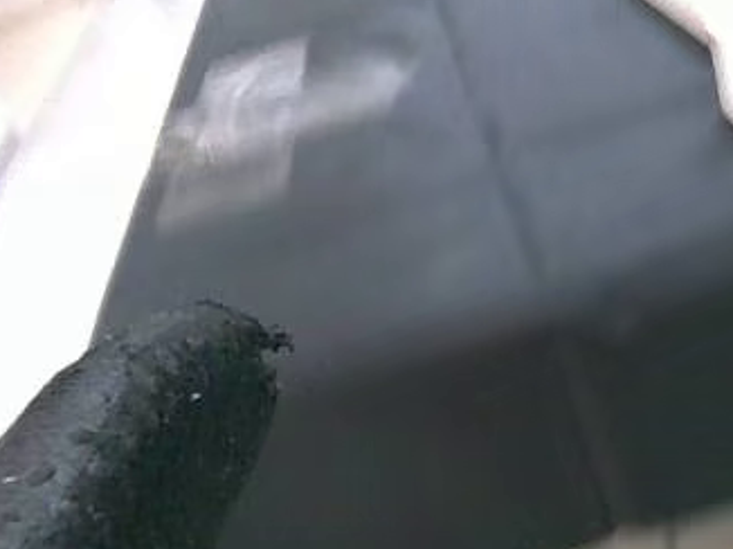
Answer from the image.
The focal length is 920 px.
Measured point to point, the surface at (243,363) and the surface at (675,433) are 24 cm apart.
Of the surface at (115,397) and the surface at (675,433), the one in front from the camera's view is the surface at (115,397).
Judging by eye, the surface at (653,210) is 29 cm from the camera.
Taking depth into account, the surface at (306,309) and the surface at (448,457) are 7 cm apart.
The distance from the camera to the surface at (243,363) is 10 cm.
Seen from the camera, the surface at (306,309) lies at a depth of 31 cm.
